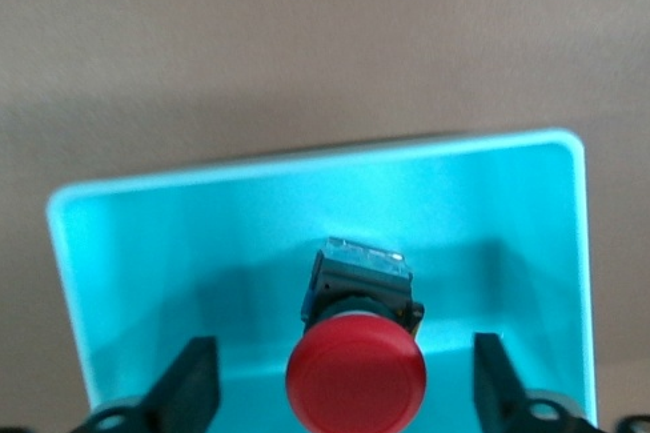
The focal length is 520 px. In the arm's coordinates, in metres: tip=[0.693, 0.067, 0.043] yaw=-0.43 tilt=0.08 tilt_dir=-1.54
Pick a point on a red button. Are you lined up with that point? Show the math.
Red button: at (356, 383)
Spot straight below the gripper: (347, 354)
Gap right in the image ≈ 0.003 m
Gap up in the image ≈ 0.007 m (measured parallel to the ground, though from here the point appears below the landing spot)
Image right, in the arm's axes = (cos(yaw), sin(yaw)) = (cos(-0.43), sin(-0.43)) = (0.909, -0.417)
Image up, in the arm's axes = (-sin(yaw), cos(yaw)) = (0.417, 0.909)
Move = gap right × image right + gap up × image up = 0.003 × (0.909, -0.417) + 0.007 × (0.417, 0.909) = (0.006, 0.005) m
Target = tip + move = (0.693, 0.067) + (0.006, 0.005) = (0.699, 0.072) m
Length of the move = √(0.006² + 0.005²) = 0.008 m
Lined up (within 0.02 m)? 0.008 < 0.02, so yes
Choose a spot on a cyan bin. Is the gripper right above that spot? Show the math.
Cyan bin: at (151, 248)
Spot straight below the gripper: (347, 354)
Gap right in the image ≈ -0.067 m
Gap up in the image ≈ 0.030 m
Image right, in the arm's axes = (cos(yaw), sin(yaw)) = (cos(-0.43), sin(-0.43)) = (0.909, -0.417)
Image up, in the arm's axes = (-sin(yaw), cos(yaw)) = (0.417, 0.909)
Move = gap right × image right + gap up × image up = -0.067 × (0.909, -0.417) + 0.030 × (0.417, 0.909) = (-0.048, 0.055) m
Target = tip + move = (0.693, 0.067) + (-0.048, 0.055) = (0.645, 0.122) m
Length of the move = √((-0.048)² + 0.055²) = 0.073 m
Lined up (within 0.02 m)? 0.073 ≥ 0.02, so no
